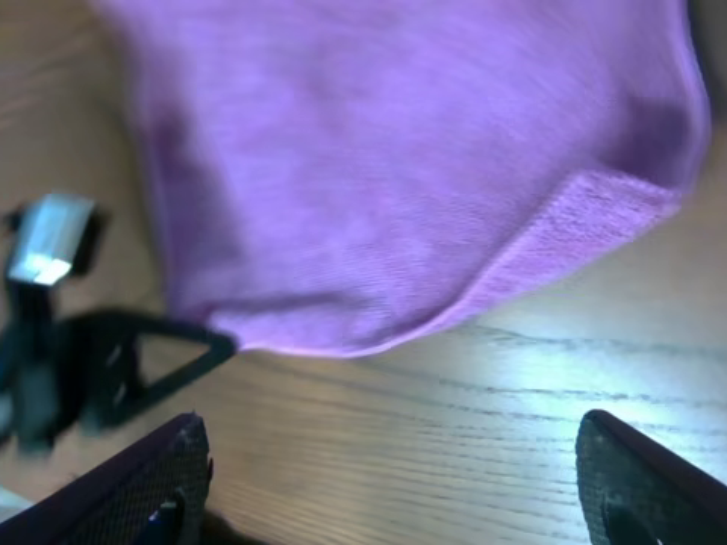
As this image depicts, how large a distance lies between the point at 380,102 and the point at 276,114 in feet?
0.22

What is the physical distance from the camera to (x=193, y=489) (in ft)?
0.29

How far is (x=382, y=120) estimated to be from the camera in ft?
0.72

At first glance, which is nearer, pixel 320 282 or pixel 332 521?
pixel 320 282

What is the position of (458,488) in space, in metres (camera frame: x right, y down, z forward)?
(0.046, 0.105, 0.237)

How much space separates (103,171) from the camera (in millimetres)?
388

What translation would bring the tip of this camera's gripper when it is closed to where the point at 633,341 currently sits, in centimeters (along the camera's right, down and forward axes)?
(9.4, -0.9, 7.9)

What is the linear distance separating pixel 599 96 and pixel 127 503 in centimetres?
17.5

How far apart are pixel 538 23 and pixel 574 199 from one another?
0.07 m

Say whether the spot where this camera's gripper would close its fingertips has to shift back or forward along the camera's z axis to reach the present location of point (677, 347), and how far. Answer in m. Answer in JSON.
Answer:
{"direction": "forward", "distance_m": 0.071}

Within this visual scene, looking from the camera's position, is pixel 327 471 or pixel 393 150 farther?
pixel 327 471

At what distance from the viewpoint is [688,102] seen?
14.9cm

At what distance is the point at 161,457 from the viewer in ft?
0.26

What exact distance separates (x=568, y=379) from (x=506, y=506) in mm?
73

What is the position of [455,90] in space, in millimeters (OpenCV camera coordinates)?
(37, -74, 196)

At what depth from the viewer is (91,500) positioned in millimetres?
63

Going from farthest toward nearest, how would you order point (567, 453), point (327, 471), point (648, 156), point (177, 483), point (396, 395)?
point (327, 471), point (396, 395), point (567, 453), point (648, 156), point (177, 483)

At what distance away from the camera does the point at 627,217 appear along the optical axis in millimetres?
159

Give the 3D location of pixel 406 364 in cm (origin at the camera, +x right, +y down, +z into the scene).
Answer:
(2.2, 4.5, 24.2)

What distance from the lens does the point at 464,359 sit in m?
0.22

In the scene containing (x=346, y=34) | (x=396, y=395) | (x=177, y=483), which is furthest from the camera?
(x=396, y=395)

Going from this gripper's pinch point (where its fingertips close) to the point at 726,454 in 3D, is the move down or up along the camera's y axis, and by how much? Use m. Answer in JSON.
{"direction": "down", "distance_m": 0.029}

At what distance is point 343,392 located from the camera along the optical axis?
27.3cm

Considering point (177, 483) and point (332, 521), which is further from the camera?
point (332, 521)

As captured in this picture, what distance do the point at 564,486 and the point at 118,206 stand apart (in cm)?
35.8

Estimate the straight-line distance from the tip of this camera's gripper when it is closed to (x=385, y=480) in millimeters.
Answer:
189

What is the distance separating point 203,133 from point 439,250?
0.17m
